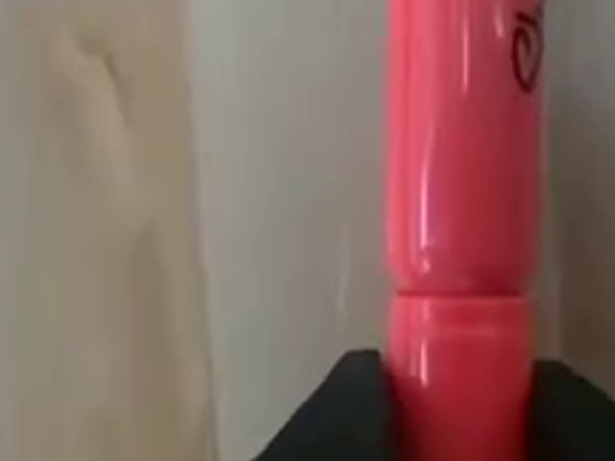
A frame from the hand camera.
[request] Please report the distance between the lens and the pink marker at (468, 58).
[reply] about 8.9 cm
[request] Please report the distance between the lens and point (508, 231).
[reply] about 9.0 cm
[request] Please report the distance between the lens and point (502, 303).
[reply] about 9.0 cm
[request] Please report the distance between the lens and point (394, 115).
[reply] about 9.3 cm
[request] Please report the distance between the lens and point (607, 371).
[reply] about 10.2 cm
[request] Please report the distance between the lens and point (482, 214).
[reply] about 8.9 cm
